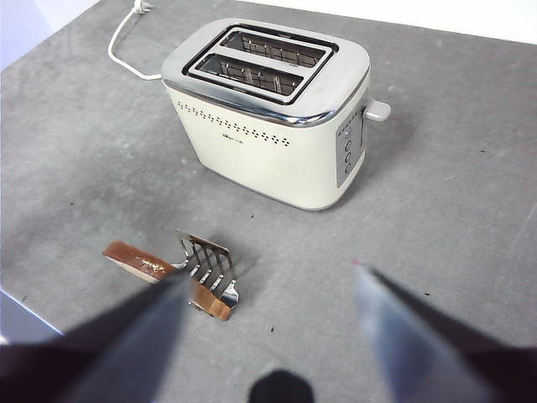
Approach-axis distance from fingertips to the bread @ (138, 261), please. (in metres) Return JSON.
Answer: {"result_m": 0.212}
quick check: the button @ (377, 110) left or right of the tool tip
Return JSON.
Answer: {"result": "right"}
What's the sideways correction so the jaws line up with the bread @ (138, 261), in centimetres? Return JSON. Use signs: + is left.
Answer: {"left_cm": 13.1}
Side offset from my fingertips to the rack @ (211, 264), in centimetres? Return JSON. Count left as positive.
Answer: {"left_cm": 8.3}
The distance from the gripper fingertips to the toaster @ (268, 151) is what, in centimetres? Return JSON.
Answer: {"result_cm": 32.8}
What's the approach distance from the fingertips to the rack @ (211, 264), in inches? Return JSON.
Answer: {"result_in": 12.6}
